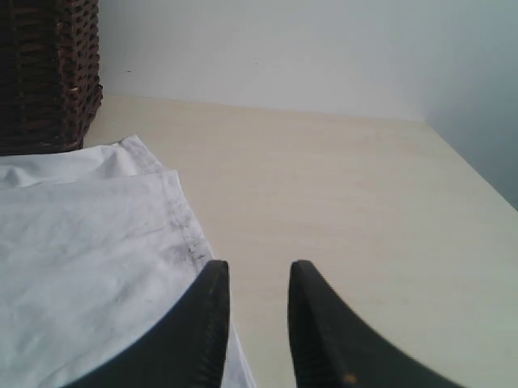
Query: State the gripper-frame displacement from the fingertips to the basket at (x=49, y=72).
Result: 20.9 centimeters to the left, then 3.1 centimeters up, then 32.6 centimeters forward
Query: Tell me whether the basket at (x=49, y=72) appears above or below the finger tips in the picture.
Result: above
